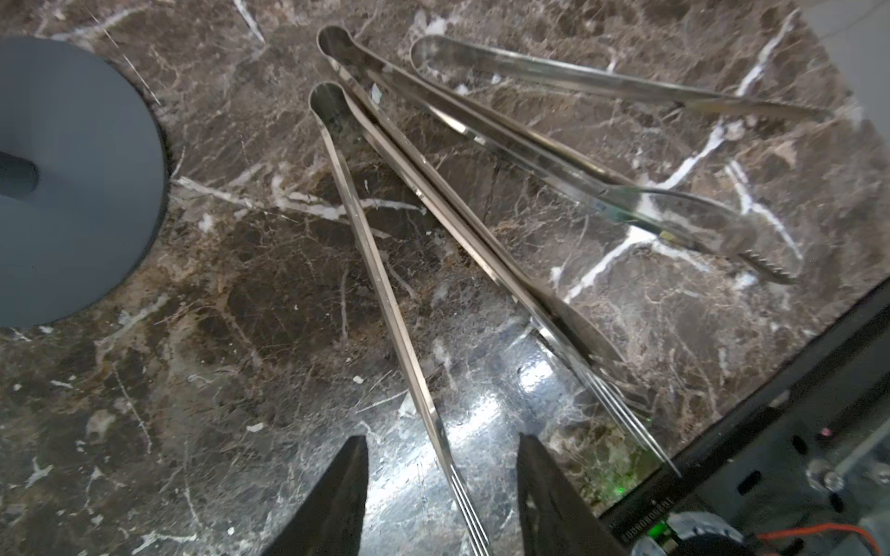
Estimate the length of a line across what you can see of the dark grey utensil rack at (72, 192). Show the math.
Real size ≈ 12.7 cm
Edges: (84, 50), (84, 307)
Size in pixels = 307 - 50 = 257 px
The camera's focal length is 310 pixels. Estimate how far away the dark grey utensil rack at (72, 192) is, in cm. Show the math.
Depth = focal length · real size / size in pixels = 310 · 12.7 / 257 = 15.3 cm
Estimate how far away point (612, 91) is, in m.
0.184
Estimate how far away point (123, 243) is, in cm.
16.0
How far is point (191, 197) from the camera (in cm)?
16.7
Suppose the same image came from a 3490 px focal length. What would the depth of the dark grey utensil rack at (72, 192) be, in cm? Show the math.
Depth = focal length · real size / size in pixels = 3490 · 12.7 / 257 = 172.5 cm
